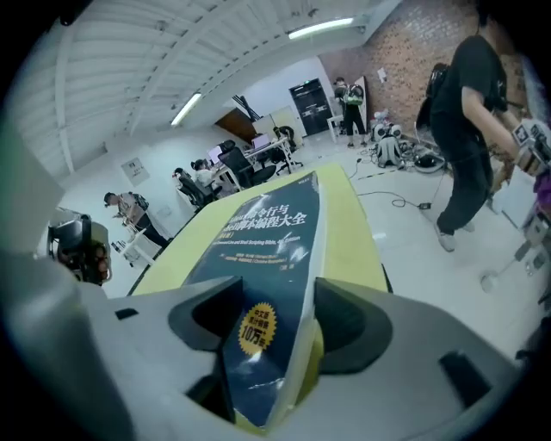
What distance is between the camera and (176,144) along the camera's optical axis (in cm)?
308.5

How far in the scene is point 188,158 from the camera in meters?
3.48

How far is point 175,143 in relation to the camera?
3.05 meters

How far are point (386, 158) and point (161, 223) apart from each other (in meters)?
4.57

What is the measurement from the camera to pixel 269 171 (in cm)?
191.5

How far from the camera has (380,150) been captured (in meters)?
1.45

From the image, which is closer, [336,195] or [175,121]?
[336,195]

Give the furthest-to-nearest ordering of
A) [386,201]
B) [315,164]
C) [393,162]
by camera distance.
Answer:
[315,164] > [393,162] > [386,201]

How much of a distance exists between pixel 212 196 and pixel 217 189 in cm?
18.0

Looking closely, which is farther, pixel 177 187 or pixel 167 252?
pixel 177 187

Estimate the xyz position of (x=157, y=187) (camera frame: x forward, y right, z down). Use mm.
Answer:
(2504, -2978, -685)

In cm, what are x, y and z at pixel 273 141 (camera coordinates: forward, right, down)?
(220.7, -8.8, -135.0)

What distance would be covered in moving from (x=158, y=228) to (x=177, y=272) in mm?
3335

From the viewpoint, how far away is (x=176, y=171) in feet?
6.62

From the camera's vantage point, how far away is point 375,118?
245.0 centimetres

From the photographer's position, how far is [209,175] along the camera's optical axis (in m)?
2.37

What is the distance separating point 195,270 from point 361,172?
84.97 inches
